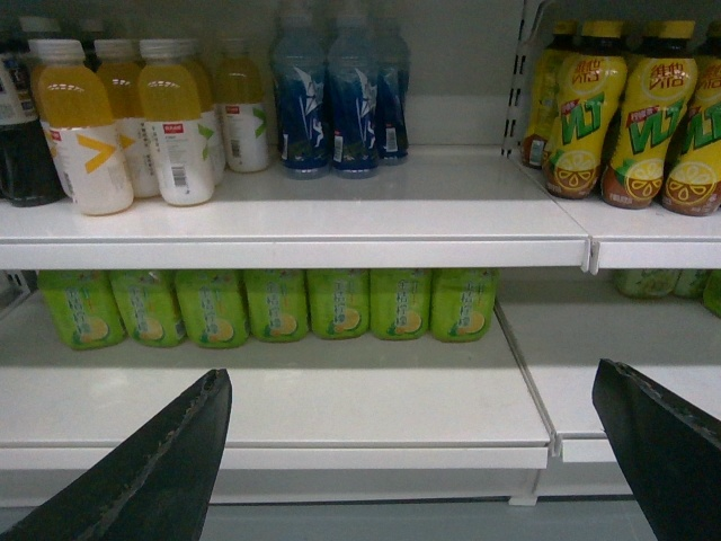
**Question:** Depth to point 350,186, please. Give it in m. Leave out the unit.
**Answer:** 0.629

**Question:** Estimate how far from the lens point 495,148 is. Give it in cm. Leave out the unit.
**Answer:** 77.5

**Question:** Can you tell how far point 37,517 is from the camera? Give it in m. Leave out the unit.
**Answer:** 0.061

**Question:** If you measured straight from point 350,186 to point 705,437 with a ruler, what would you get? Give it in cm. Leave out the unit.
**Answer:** 58.1

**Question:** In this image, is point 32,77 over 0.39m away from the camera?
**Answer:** yes

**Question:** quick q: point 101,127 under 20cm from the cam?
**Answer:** no

